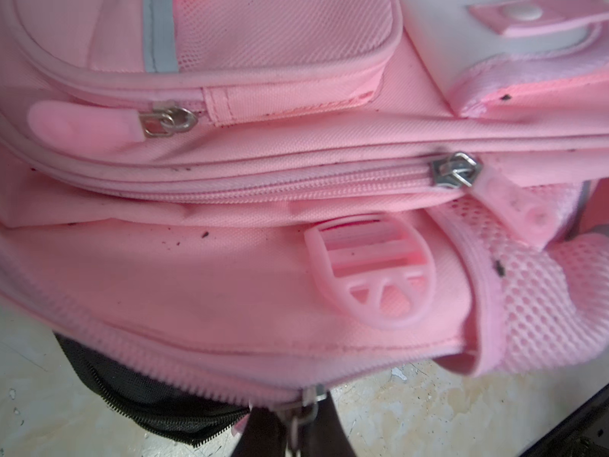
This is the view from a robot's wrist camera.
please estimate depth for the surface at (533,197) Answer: It's roughly 3.5 inches from the lens.
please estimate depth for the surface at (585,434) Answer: It's roughly 14.7 inches from the lens.
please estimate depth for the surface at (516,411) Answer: It's roughly 13.4 inches from the lens.
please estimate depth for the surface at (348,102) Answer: It's roughly 3.8 inches from the lens.
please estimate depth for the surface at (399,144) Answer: It's roughly 3.6 inches from the lens.
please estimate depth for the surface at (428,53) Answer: It's roughly 3.9 inches from the lens.
